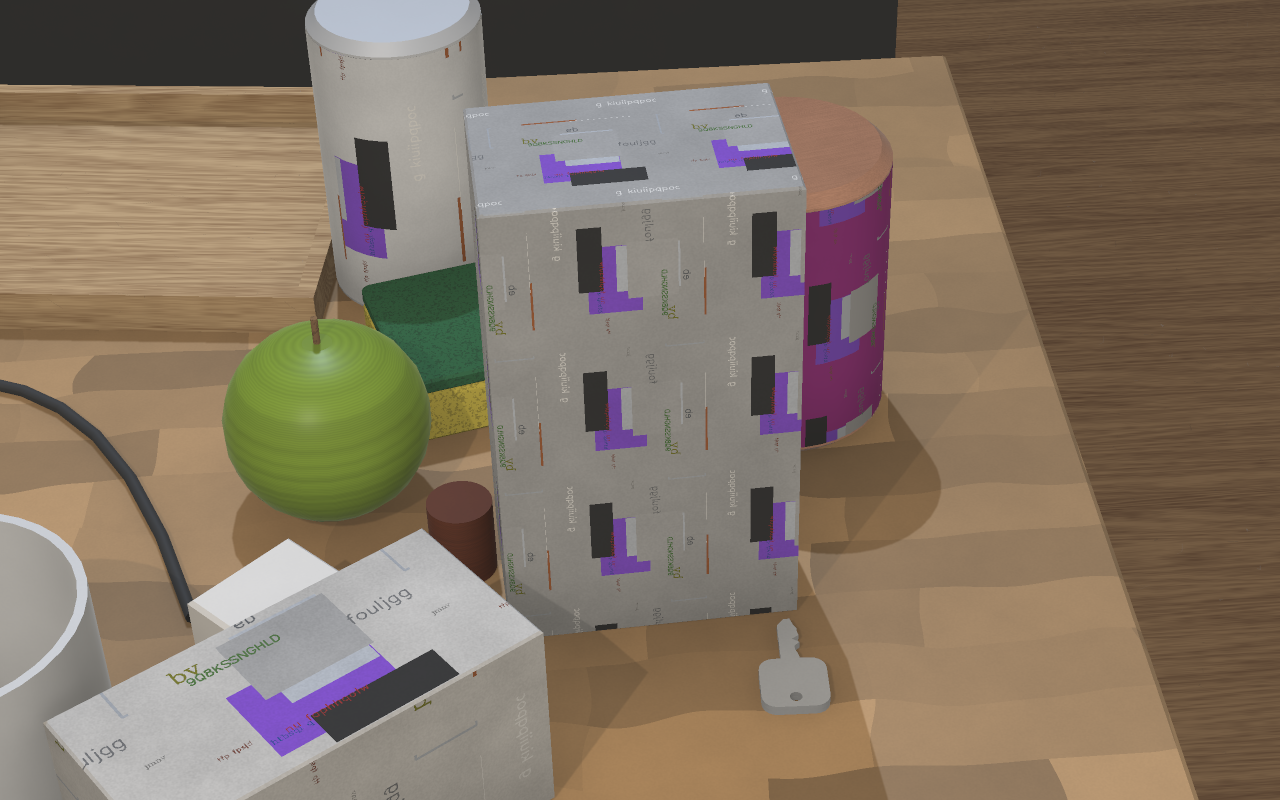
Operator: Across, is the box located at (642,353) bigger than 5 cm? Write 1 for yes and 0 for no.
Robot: 1
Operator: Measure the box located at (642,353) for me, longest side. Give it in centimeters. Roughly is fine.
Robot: 18 cm
